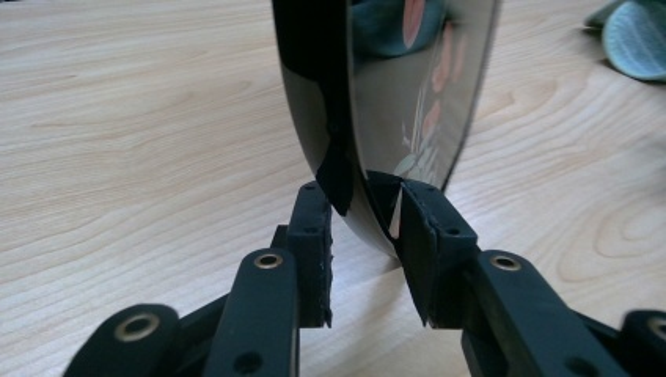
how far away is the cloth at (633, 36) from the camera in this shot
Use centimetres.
29.4 centimetres
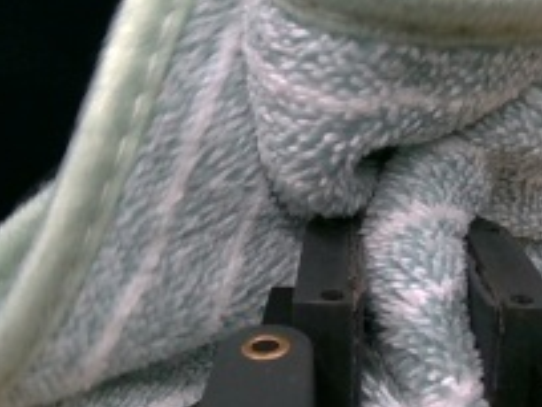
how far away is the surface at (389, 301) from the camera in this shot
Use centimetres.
8.8 centimetres
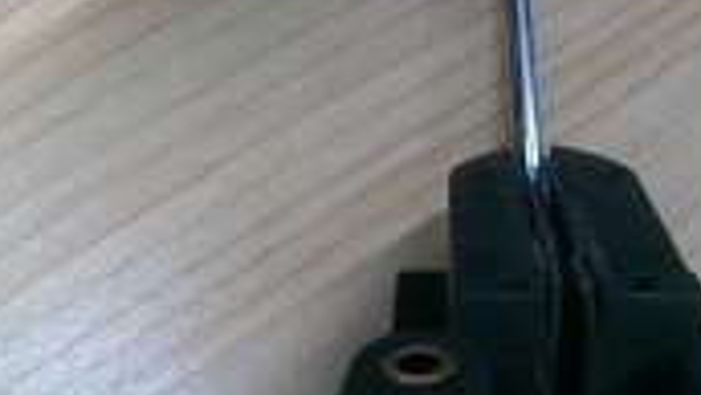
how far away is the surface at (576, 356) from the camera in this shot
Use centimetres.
7.8 centimetres
